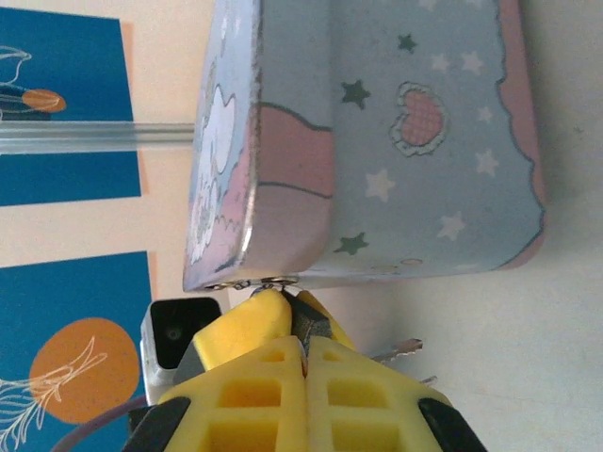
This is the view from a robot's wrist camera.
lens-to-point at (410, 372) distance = 181 millimeters
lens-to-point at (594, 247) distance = 99 millimeters
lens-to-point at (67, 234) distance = 651 millimeters
